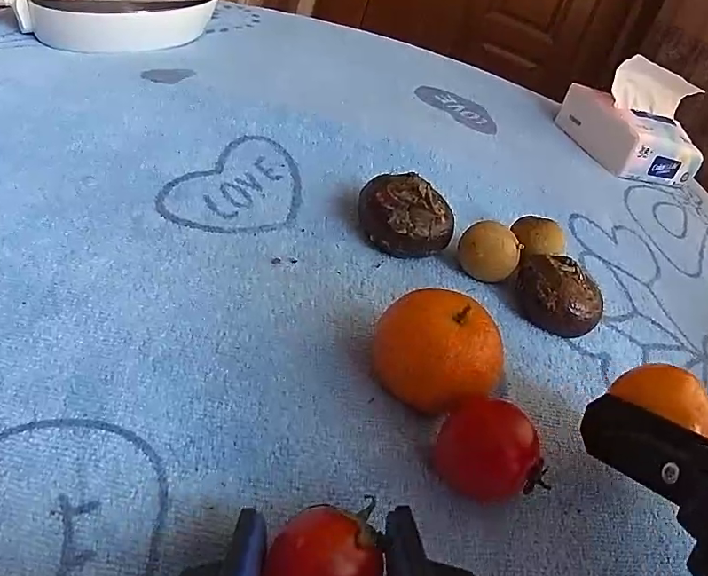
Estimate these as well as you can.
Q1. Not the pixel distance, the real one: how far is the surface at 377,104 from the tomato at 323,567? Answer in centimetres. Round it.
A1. Around 31 centimetres.

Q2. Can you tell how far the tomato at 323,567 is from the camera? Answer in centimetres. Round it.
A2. Around 10 centimetres.

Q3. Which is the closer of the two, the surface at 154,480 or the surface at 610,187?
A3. The surface at 154,480.

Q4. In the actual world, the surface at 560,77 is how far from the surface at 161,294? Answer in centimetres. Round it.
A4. Around 142 centimetres.

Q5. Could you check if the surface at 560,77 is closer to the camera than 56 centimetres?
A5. No.

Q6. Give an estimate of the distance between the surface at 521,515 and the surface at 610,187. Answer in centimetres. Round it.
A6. Around 32 centimetres.

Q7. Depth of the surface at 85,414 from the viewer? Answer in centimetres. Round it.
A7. Around 13 centimetres.

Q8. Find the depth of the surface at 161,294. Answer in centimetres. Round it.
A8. Around 17 centimetres.

